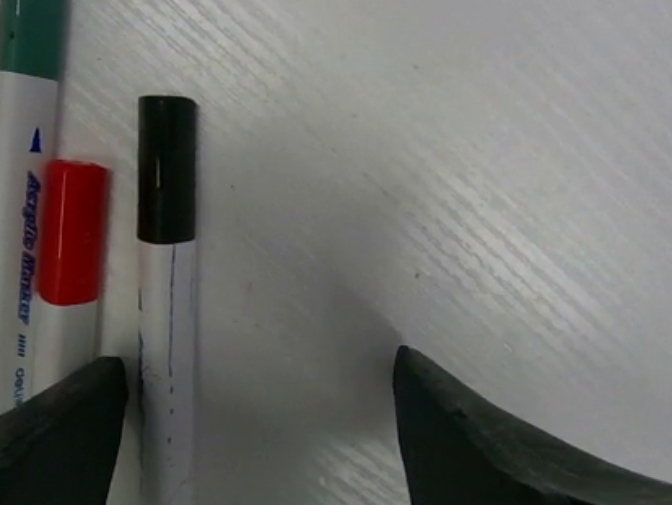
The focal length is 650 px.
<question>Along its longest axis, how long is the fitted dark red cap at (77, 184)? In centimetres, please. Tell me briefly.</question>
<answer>It comes to about 3.1cm.</answer>
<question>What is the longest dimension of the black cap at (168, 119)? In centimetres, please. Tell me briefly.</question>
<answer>I'd say 3.0cm.</answer>
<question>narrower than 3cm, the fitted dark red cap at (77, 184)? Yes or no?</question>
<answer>yes</answer>
